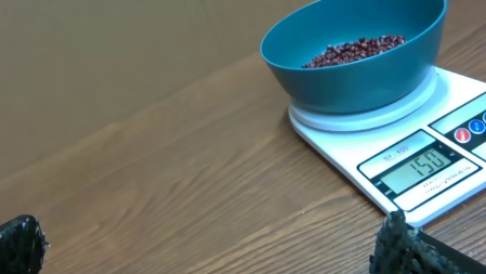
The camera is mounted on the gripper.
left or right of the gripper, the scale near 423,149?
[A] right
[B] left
[A] right
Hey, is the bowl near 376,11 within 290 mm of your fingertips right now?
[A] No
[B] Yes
[A] No
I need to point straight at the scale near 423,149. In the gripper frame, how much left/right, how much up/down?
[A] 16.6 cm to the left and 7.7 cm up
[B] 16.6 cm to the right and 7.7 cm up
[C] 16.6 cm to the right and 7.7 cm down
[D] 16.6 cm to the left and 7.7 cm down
[C] 16.6 cm to the right and 7.7 cm down
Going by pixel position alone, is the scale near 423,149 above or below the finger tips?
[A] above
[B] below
[A] above
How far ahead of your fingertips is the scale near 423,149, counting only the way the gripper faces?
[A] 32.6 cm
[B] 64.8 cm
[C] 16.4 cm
[C] 16.4 cm
